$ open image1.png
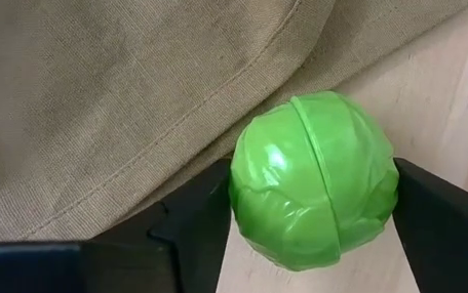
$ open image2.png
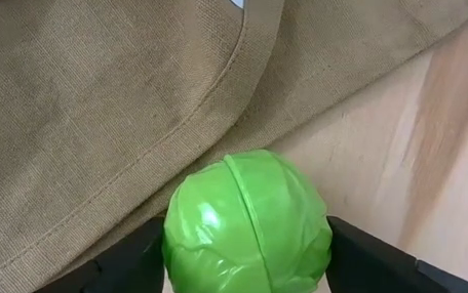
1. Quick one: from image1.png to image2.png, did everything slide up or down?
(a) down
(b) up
(a) down
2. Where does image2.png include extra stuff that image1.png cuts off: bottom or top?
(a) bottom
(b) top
(b) top
